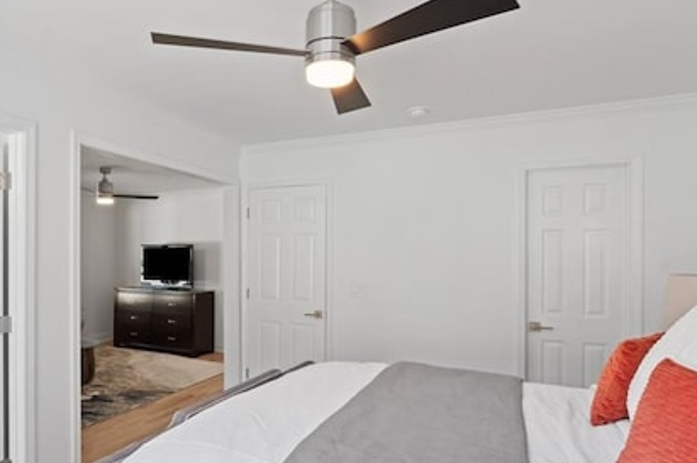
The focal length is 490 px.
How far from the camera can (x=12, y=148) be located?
93.1 inches

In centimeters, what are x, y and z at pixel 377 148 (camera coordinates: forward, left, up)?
(419, -20, 67)

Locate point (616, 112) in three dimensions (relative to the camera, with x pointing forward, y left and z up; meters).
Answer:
(3.65, -1.74, 0.78)

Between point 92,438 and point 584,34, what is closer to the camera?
point 584,34

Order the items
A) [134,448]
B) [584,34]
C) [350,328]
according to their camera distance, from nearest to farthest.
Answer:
1. [134,448]
2. [584,34]
3. [350,328]

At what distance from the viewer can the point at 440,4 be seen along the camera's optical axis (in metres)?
1.51

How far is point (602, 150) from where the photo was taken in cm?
368

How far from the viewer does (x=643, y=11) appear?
232cm

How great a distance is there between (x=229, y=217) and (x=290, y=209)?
0.63 m

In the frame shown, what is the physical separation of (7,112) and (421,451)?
241 cm

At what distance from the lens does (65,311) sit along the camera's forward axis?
100 inches

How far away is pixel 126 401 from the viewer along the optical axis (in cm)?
428

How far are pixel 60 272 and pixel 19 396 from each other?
2.22ft

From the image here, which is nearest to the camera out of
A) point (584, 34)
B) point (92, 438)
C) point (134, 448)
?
point (134, 448)

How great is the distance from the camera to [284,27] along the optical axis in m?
2.22

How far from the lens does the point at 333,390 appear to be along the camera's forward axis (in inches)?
84.9

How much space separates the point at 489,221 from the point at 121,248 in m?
5.87

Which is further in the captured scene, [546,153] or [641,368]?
[546,153]

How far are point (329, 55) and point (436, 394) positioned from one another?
1437 mm

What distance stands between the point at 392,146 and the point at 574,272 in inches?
63.8

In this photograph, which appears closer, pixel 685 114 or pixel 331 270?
pixel 685 114

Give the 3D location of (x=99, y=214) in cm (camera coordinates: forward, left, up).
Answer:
(712, 384, 26)

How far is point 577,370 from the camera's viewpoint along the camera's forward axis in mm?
3719
